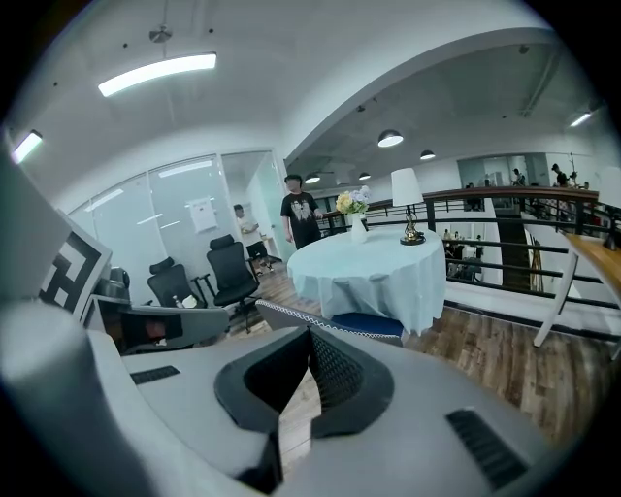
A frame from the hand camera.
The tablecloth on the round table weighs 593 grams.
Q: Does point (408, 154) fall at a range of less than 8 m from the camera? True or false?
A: True.
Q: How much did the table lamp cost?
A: The photo can't tell me that.
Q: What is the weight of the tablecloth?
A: The tablecloth weighs 593 grams.
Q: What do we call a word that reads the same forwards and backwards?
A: A word that reads the same in both directions is called a palindrome.
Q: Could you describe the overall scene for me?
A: This is a wide fisheye view of an indoor office-like space with wood-look flooring, glass partitions and black office chairs. A person in dark clothes stands behind a cloth-covered round table, and a railing on the right overlooks another area with more people. Parts of a grey and black gripper fill the foreground.
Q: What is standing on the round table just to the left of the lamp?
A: It is a white vase holding yellow and pale flowers.
